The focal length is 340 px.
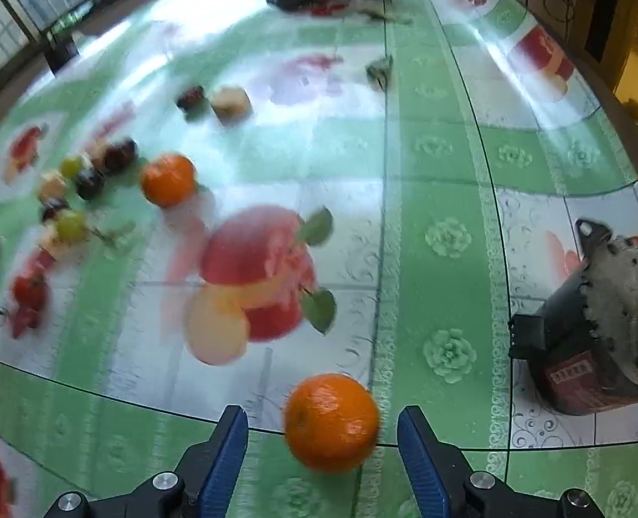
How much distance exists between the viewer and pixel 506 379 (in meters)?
0.122

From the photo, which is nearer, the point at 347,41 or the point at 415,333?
the point at 415,333

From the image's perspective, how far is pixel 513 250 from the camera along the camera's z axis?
5.95 inches

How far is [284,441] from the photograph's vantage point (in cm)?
12.6

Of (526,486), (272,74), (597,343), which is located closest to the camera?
(597,343)

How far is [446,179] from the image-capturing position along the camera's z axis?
0.591 feet

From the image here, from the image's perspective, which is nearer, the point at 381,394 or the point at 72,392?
the point at 381,394

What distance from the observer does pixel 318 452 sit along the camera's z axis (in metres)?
0.096

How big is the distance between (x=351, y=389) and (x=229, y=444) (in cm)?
4.4

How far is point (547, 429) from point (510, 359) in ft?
0.118

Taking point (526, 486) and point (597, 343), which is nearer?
point (597, 343)

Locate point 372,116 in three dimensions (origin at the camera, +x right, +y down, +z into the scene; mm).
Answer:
(36, -99, 218)

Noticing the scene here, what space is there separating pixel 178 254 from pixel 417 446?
0.529 feet

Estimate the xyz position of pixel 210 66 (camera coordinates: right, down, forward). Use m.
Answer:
(-0.113, -0.215, 0.317)

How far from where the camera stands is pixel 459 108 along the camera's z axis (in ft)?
0.698

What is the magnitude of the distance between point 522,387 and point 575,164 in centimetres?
14.7

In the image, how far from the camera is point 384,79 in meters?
0.243

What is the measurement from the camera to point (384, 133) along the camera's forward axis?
20.7cm

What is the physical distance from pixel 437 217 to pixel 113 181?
24.7 centimetres

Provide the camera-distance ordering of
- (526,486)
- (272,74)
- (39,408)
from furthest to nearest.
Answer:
(272,74), (39,408), (526,486)

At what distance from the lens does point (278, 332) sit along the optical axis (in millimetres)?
152

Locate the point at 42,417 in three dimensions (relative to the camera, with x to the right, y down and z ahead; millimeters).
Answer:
(-183, 92, 151)

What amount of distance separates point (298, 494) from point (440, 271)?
117 mm
